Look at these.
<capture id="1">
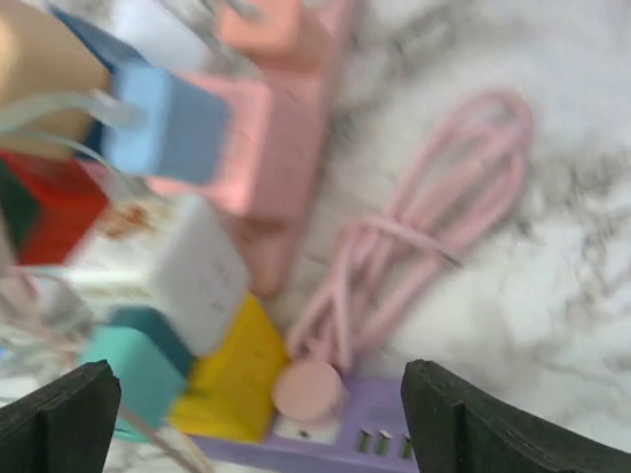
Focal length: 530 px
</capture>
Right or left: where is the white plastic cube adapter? left
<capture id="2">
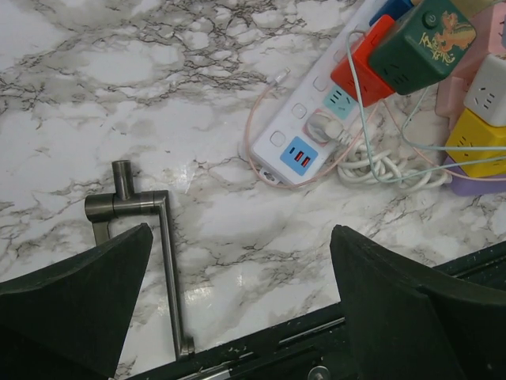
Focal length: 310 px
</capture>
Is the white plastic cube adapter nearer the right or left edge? right
